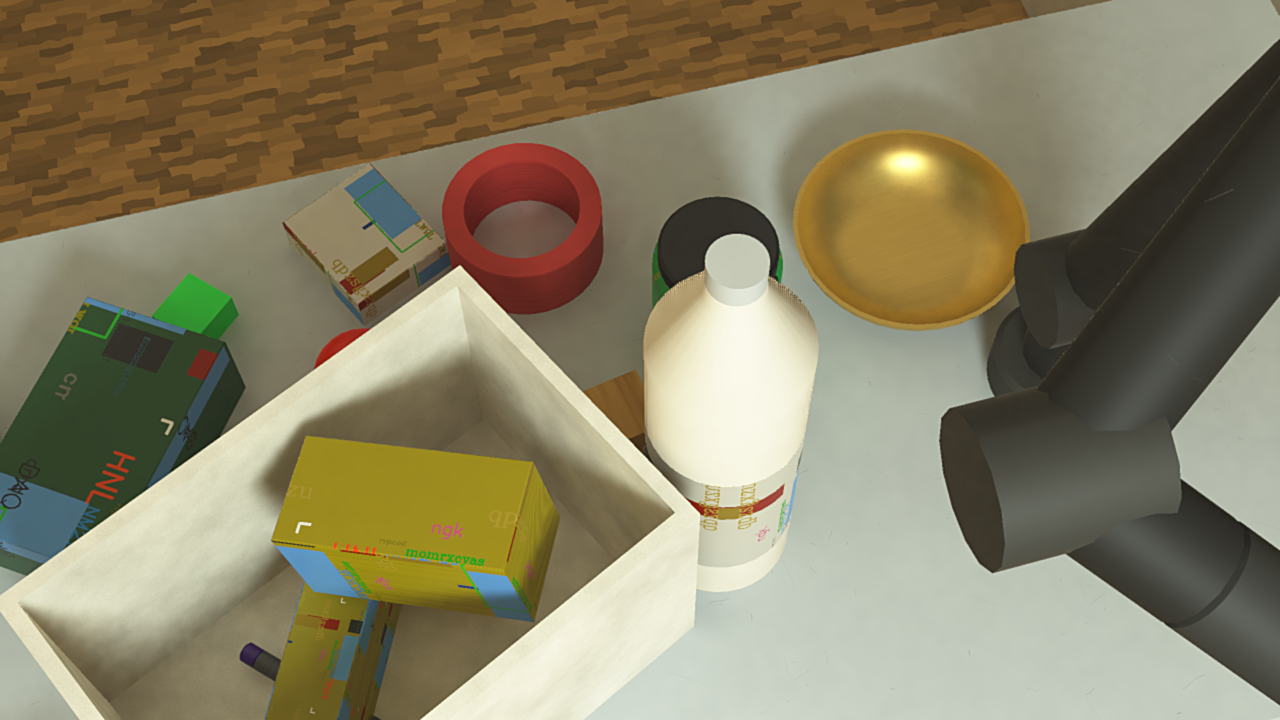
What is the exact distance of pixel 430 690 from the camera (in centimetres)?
102.7

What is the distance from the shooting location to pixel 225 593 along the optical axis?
1031 mm

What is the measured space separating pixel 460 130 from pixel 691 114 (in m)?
1.072

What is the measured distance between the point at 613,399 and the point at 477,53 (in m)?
1.331

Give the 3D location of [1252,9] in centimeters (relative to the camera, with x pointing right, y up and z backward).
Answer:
(44.6, 25.5, -126.8)

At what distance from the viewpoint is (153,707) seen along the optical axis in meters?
1.023

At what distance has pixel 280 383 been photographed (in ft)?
3.702

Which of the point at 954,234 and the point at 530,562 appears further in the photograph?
the point at 954,234

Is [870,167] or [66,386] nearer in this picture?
[66,386]

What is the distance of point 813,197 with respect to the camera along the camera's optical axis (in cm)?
116.4

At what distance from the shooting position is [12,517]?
40.05 inches

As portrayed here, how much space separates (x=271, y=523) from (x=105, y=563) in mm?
119

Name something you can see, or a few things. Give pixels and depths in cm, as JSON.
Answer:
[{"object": "box", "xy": [418, 527], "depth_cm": 89.6}, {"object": "bottle", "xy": [731, 406], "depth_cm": 84.8}]

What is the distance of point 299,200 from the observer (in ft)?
3.923

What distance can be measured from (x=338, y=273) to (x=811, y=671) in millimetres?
396

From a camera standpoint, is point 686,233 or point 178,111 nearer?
point 686,233

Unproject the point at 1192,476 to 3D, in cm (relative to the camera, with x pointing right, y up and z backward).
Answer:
(34.6, -7.3, -109.2)

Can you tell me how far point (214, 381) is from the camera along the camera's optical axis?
107.5 centimetres
